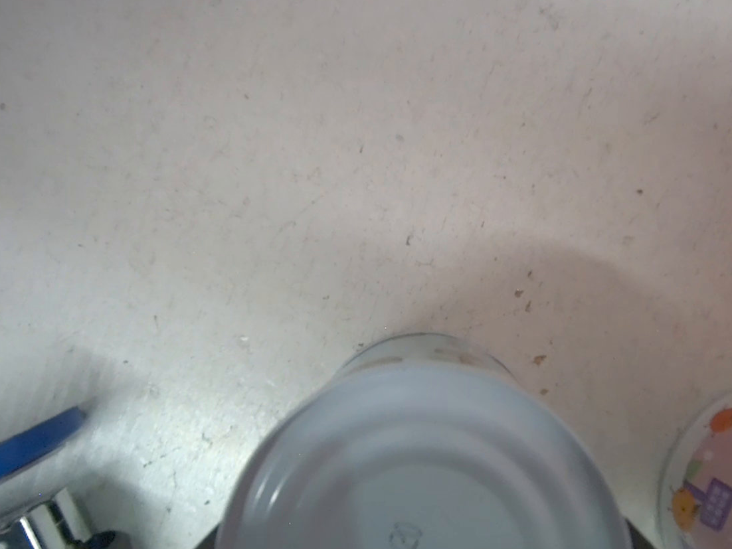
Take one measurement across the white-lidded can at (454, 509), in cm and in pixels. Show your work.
True size ≈ 6.9 cm
Edge pixels: (226, 509), (618, 509)
Size in pixels = 618 − 226 = 392 px
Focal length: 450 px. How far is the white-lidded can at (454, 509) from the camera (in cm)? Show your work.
Depth = focal length × true size ÷ size in pixels = 450 × 6.9 ÷ 392 = 7.9 cm
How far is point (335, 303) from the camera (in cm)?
14.2
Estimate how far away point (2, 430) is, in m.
0.143
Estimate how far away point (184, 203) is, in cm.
14.2
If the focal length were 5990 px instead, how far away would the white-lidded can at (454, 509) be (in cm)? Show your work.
Depth = focal length × true size ÷ size in pixels = 5990 × 6.9 ÷ 392 = 105.4 cm
